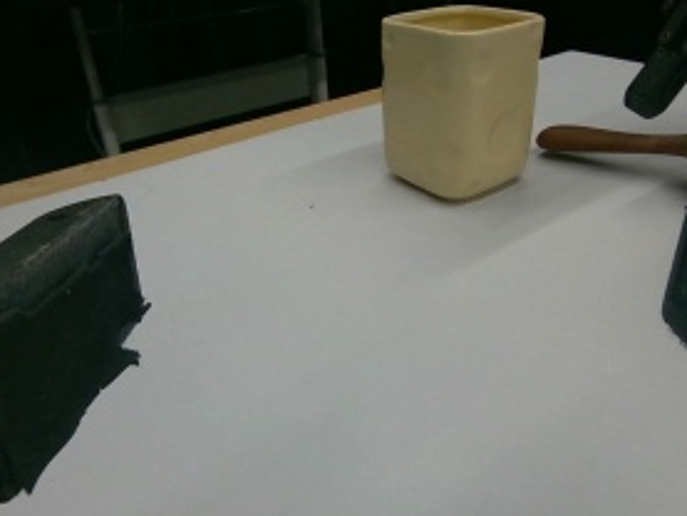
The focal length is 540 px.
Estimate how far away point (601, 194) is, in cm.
36.1
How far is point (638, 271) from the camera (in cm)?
28.5
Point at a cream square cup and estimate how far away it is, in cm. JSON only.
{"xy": [462, 50], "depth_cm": 30.0}
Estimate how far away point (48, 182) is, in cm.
43.1
